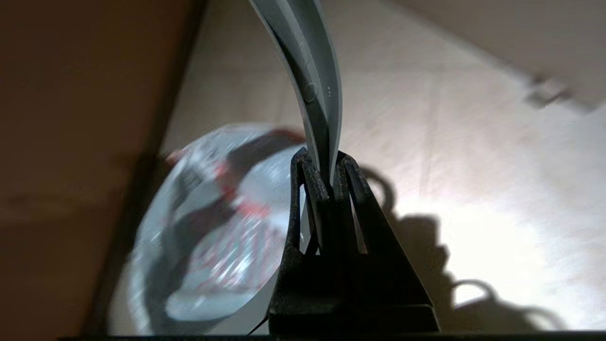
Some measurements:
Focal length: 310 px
Q1. Along the camera's viewing axis, how much farther is the spot at pixel 91,195 than the spot at pixel 31,234? Use centimeters. Just the number.
A1. 9.3

Q2. Camera distance of the spot at pixel 514,69? Use centimeters. Just the number.
A2. 49.6

Q3. With the spot at pixel 411,75 as zero, what's the depth of the spot at pixel 79,313? Use centimeters. Just the number.
A3. 11.5

Q4. Give me the depth of the spot at pixel 29,113. Use centimeters. Just the number.
A4. 54.1

Q5. Estimate the true distance between the spot at pixel 79,313 and the spot at pixel 411,75. Use centimeters. Just the number.
A5. 88.2

Q6. If I'm looking through this camera, how far away is the spot at pixel 57,230? Use centimeters. Just the number.
A6. 61.0

